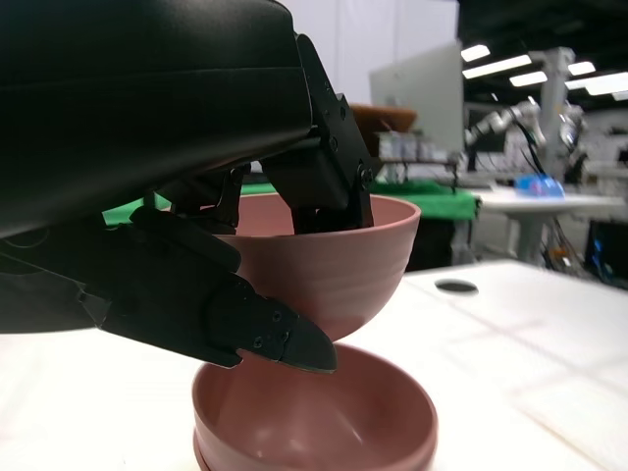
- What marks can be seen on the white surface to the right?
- It has faint straight lines running across it and a dark oval spot.
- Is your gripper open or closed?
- Closed on the rim of a bowl
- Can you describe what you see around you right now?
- My black gripper is holding a pinkish bowl above another bowl of the same colour on a white surface. Behind them is something green, along with tables and equipment. The background is blurry and looks like a large indoor workspace with bright ceiling lights and what appear to be white robot arms.
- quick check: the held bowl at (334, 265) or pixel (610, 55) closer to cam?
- the held bowl at (334, 265)
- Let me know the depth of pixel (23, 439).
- 25.8 cm
